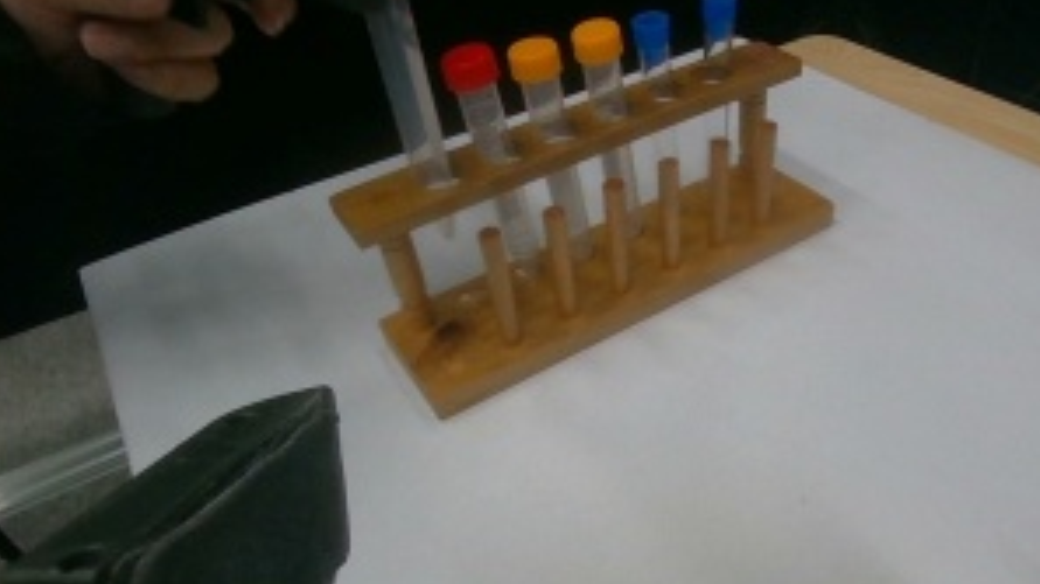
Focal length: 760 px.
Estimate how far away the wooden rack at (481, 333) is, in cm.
37.4
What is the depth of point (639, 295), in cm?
37.0
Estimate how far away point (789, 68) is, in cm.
38.6
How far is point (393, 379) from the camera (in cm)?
35.9
